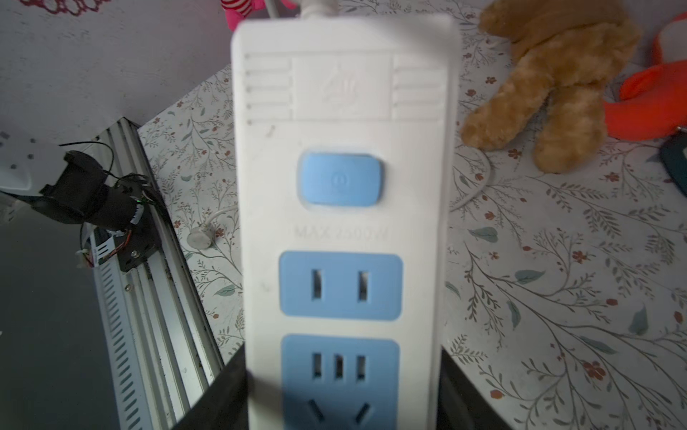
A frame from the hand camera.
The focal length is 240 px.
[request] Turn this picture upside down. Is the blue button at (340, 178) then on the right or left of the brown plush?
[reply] right
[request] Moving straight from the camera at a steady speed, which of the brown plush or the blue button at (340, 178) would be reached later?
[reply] the brown plush
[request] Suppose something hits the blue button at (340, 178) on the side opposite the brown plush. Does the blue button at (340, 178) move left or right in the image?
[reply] right
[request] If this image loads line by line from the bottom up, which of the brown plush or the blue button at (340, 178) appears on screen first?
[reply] the blue button
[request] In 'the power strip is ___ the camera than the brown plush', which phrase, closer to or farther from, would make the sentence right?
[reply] closer to
